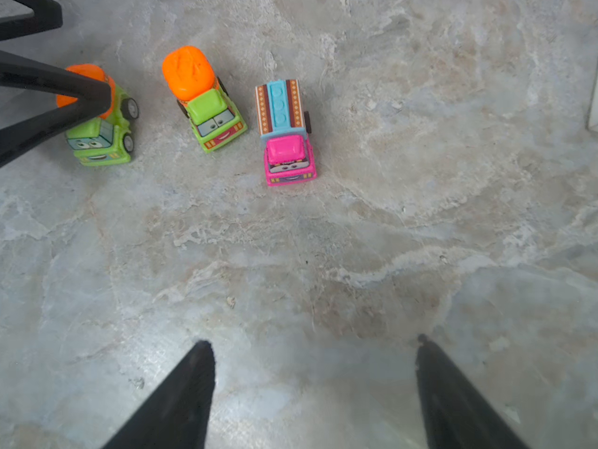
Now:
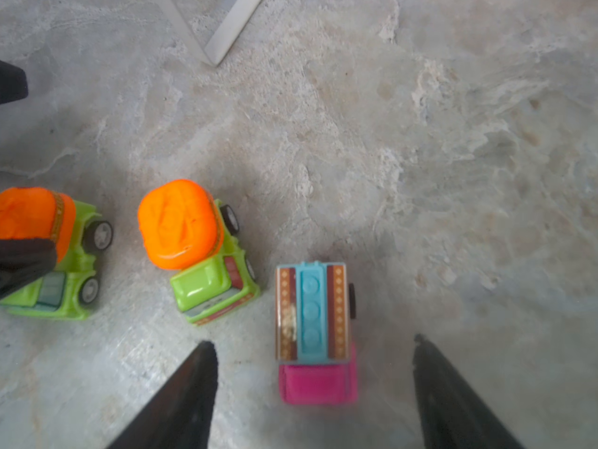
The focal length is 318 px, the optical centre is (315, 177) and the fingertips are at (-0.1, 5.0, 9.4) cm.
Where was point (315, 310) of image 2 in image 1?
[281, 104]
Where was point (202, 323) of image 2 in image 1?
[210, 147]
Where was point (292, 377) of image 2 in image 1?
[270, 143]
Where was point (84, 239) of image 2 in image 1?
[121, 107]
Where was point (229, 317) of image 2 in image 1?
[227, 148]
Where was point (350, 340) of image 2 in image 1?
[304, 123]
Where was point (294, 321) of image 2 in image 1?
[268, 112]
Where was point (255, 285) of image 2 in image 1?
[243, 120]
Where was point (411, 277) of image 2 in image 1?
[347, 108]
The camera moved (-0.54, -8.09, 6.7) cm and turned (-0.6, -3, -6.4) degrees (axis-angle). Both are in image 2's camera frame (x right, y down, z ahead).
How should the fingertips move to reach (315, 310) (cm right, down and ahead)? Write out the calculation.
Same point in image 1: (281, 104)
Lens distortion: small, but non-square pixels can throw off triangulation
Depth by eye: about 10.4 cm
Right of the camera: about 0.0 cm
Down from the camera: about 4.1 cm
From the fingertips = (right, down, depth) - fingertips = (0.0, 4.1, 10.4) - (-0.1, 5.0, 9.4) = (0.1, -0.9, 1.0) cm
Would closing now pinch that exact spot? maybe
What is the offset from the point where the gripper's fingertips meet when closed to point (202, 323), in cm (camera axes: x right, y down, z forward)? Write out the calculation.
Same point in image 1: (210, 147)
Lens distortion: small
With the camera's turn undone = (210, 147) rotated by (0.6, 3, 6.4) degrees = (232, 134)
Shift in y = 134 - 323 = -189 px
Pixels from centre = 134 - 177 = -43 px
Depth = (focal length * move down - pixels from centre * move ahead) / shift = (318 * (-8.09) - (-43) * 6.7) / (-189) = (-2572.62 - (-288.1)) / (-189) = -2284.52 / (-189) = 12.1 cm
Right of the camera: about -4.3 cm
Down from the camera: about 5.2 cm
From the fingertips = (right, down, depth) - fingertips = (-4.3, 5.2, 12.1) - (-0.1, 5.0, 9.4) = (-4.2, 0.2, 2.7) cm
Would closing now pinch that exact spot? no
